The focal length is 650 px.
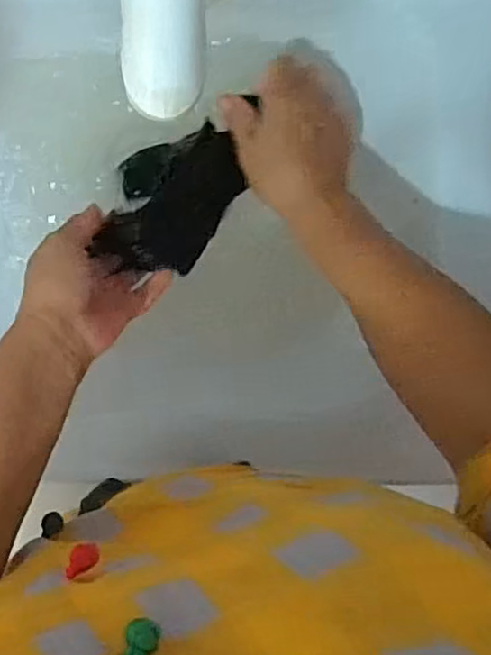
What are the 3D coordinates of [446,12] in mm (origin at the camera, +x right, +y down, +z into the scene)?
(134, -218, 489)

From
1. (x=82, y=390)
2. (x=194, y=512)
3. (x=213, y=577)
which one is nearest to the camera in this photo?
(x=213, y=577)

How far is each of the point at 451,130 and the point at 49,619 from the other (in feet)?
1.39

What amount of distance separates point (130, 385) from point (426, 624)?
0.32 metres

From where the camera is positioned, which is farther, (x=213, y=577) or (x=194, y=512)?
(x=194, y=512)

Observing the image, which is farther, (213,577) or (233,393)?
(233,393)

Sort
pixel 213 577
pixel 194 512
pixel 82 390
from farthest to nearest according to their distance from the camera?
1. pixel 82 390
2. pixel 194 512
3. pixel 213 577

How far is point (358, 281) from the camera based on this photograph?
0.44m

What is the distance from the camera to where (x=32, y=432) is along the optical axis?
0.35 m

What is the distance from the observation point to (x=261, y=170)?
1.572 feet

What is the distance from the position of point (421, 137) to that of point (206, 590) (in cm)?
37.7

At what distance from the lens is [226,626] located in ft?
0.75

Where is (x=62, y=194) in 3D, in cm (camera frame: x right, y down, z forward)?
(-16.2, -11.7, 55.3)

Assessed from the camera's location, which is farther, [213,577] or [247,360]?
[247,360]

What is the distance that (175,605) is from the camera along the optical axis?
0.24m

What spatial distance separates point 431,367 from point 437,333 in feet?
0.07

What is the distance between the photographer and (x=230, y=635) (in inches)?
8.89

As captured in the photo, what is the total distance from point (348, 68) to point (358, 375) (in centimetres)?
24.4

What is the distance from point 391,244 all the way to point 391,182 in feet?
0.39

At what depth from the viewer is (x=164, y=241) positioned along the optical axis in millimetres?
483

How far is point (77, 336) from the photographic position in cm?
38.6

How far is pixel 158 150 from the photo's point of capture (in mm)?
514

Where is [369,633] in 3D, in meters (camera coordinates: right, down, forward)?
(0.040, 0.102, 0.222)
